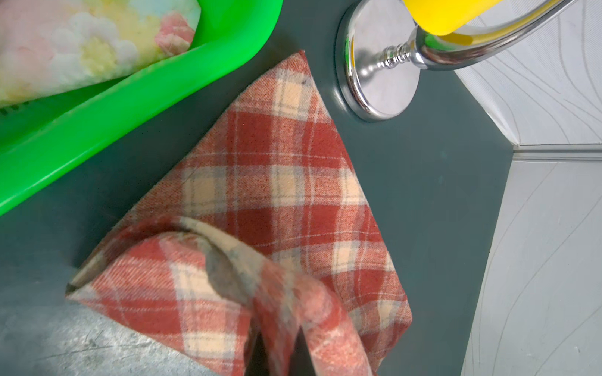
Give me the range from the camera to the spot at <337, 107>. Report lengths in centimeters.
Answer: 31.8
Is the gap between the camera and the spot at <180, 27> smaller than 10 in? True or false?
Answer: True.
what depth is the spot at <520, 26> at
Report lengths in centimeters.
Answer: 22.9
